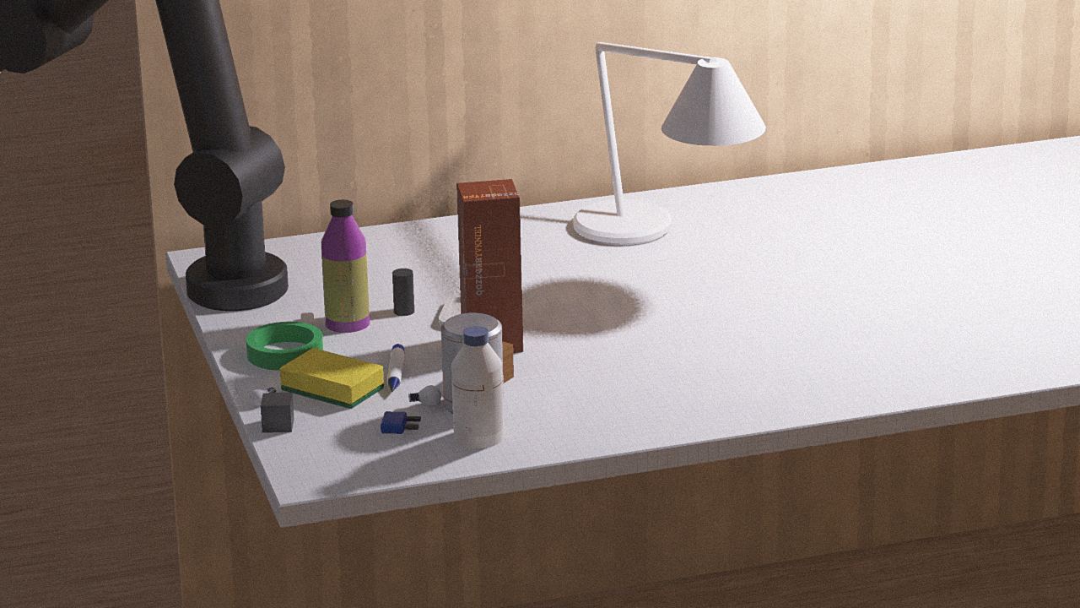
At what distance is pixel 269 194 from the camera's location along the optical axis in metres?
3.749

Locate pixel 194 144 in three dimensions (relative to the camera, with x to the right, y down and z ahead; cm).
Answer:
(-45.2, -20.8, 368.0)

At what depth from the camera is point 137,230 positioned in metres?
5.766

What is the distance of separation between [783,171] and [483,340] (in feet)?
3.278

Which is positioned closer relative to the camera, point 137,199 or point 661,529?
point 661,529

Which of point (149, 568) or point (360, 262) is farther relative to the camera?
point (149, 568)

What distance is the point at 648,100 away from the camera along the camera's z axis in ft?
13.353

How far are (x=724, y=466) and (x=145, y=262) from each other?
1.689 metres

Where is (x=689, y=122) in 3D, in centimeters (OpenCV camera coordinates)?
(19.4, -23.5, 363.6)

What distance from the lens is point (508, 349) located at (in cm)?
350.0

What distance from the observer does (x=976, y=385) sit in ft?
11.407

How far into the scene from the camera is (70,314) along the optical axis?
5382 millimetres

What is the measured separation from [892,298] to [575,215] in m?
0.499

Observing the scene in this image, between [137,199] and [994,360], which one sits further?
[137,199]

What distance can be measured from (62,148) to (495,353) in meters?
3.073

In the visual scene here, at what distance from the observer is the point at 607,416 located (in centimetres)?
341.7

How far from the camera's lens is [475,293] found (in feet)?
11.641
